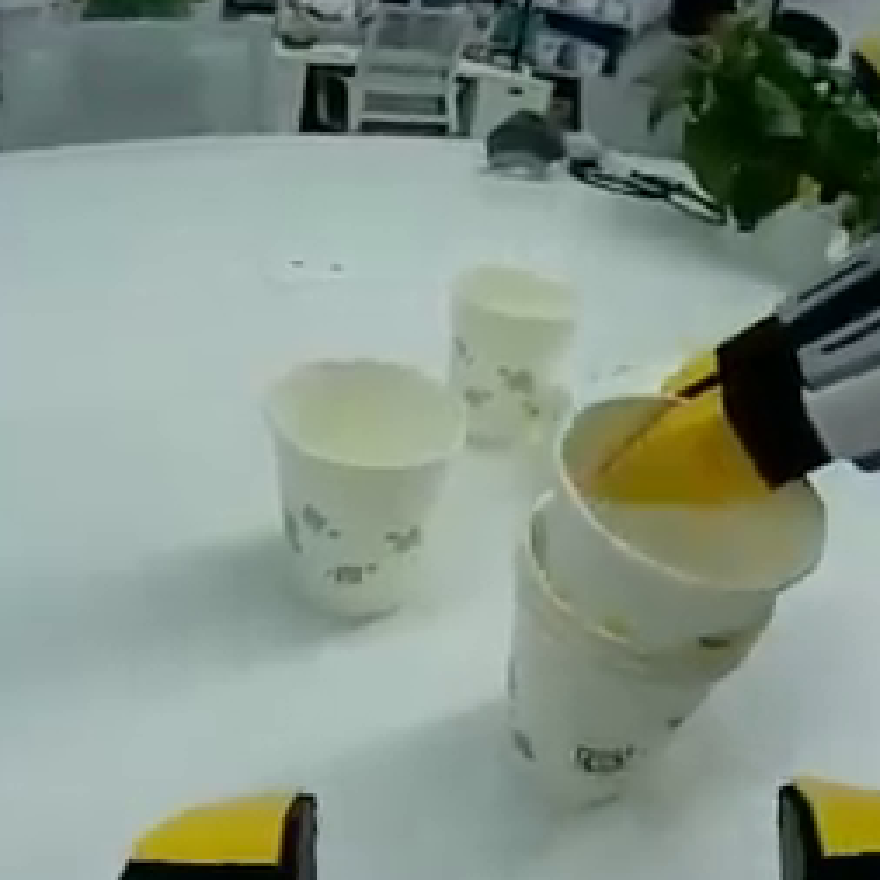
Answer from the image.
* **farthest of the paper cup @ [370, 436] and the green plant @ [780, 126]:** green plant
